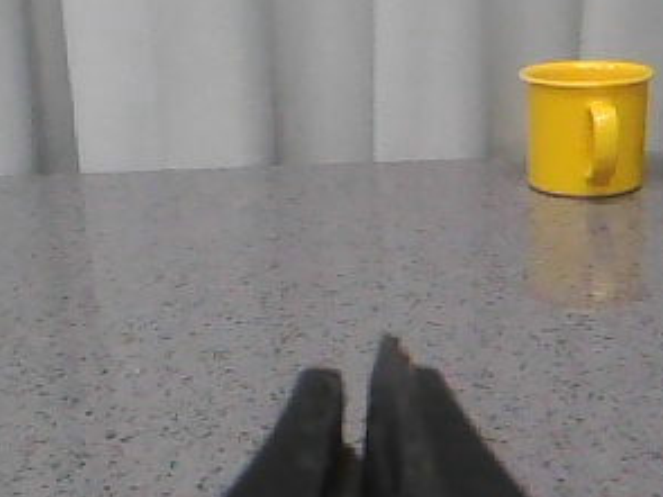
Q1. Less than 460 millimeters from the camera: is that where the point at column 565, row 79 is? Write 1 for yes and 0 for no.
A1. 0

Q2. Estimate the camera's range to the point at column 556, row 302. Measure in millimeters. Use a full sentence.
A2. The camera is separated from the point at column 556, row 302 by 467 millimeters.

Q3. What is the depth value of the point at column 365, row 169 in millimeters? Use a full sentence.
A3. The image puts the point at column 365, row 169 at a depth of 713 millimeters.

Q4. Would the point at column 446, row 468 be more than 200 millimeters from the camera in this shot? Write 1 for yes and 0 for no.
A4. 0

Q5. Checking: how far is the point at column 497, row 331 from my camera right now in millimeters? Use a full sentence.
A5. Relative to the camera, the point at column 497, row 331 sits at a depth of 442 millimeters.

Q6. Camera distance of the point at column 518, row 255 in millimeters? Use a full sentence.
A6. The point at column 518, row 255 appears at a camera distance of 531 millimeters.

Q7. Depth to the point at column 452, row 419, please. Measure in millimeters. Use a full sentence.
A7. In camera coordinates, the point at column 452, row 419 has a depth of 107 millimeters.

